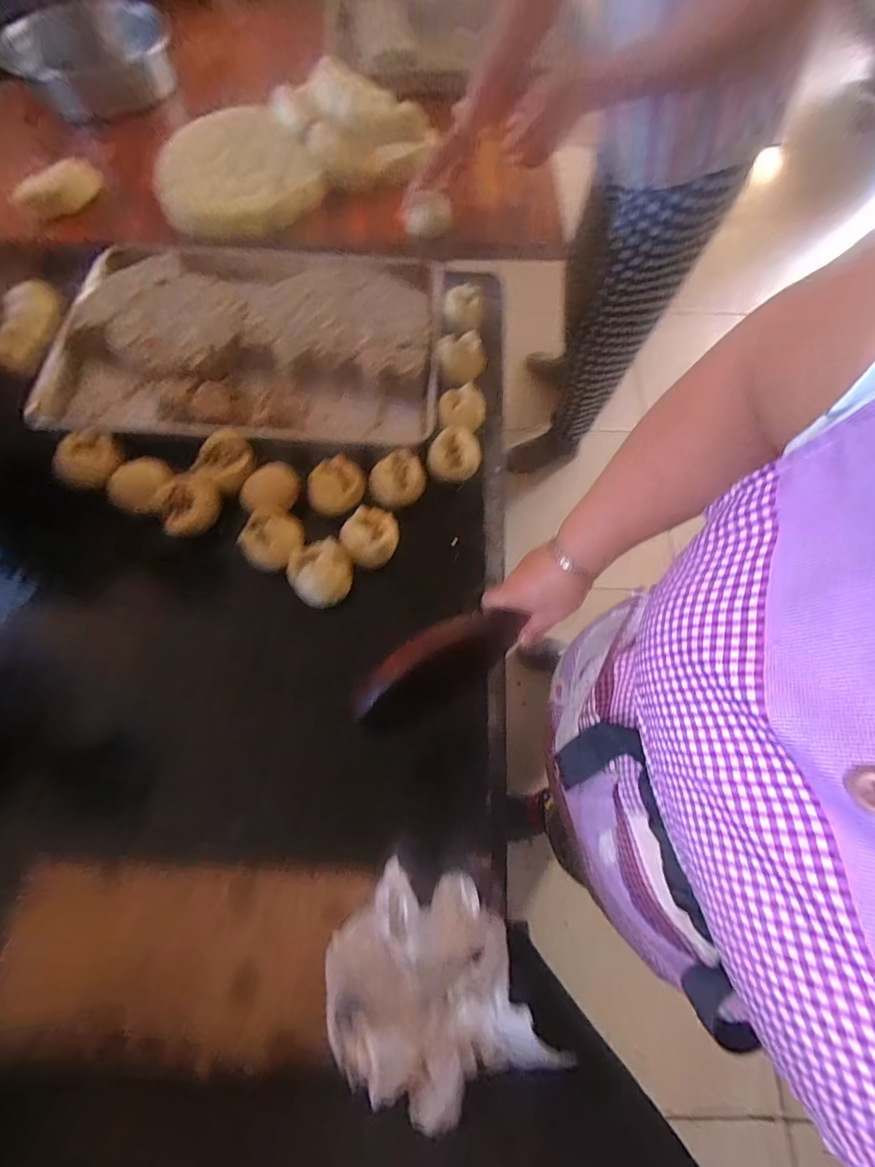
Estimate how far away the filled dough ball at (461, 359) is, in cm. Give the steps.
Edge pixels: (461, 334), (461, 386)
Real size ≈ 8.6 cm
Apparent size = 386 − 334 = 52 px
Focal length ≈ 460 px
Distance = focal length × real size / apparent size = 460 × 8.6 / 52 = 76.1 cm
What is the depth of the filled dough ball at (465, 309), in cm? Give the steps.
Edge pixels: (463, 283), (462, 334)
Real size ≈ 8.7 cm
Apparent size = √((463 − 462)² + (334 − 283)²) = 51 px
Distance = focal length × real size / apparent size = 460 × 8.7 / 51 = 78.5 cm
